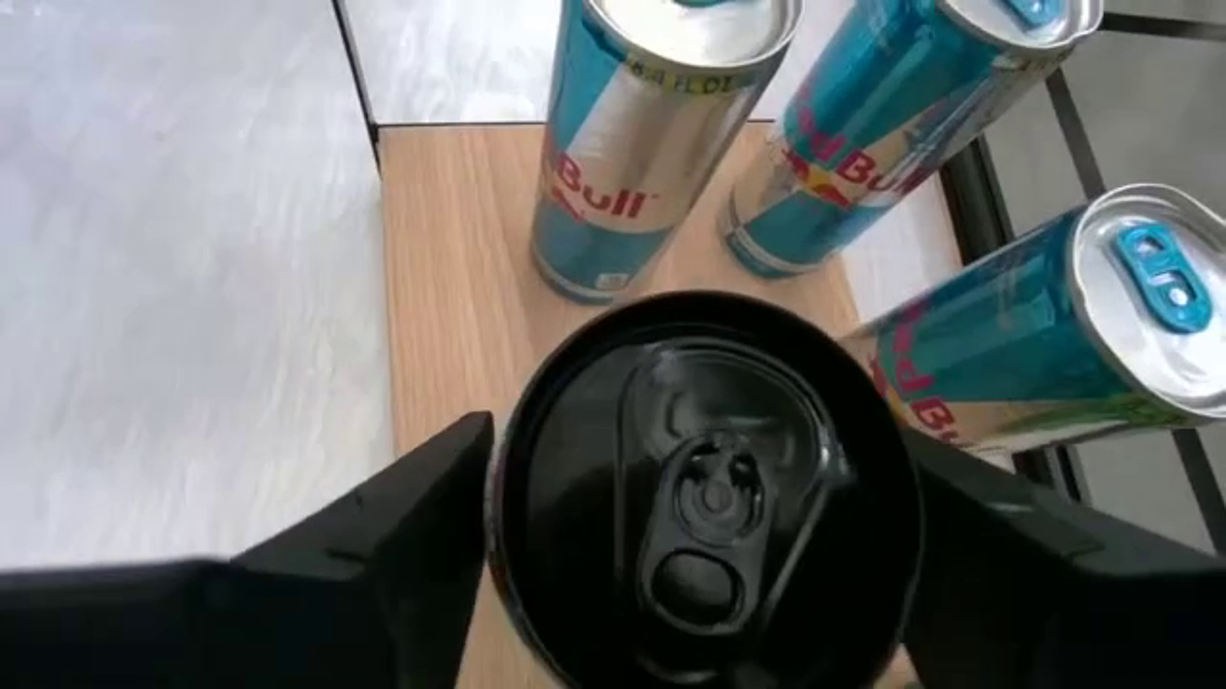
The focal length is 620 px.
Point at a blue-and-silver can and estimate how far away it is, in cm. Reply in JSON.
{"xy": [1062, 347], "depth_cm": 13.0}
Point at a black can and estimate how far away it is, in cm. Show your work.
Location: (703, 523)
Opposite edges: (487, 492), (916, 488)
Span in the image = √((916 - 487)² + (492 - 488)²) = 429 px
Physical span ≈ 5.7 cm
Distance = focal length × physical span / span in the image = 620 × 5.7 / 429 = 8.2 cm
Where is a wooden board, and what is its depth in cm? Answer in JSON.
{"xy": [479, 316], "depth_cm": 23.9}
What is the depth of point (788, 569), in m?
0.081
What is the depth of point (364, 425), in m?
0.265
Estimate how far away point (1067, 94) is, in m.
1.436
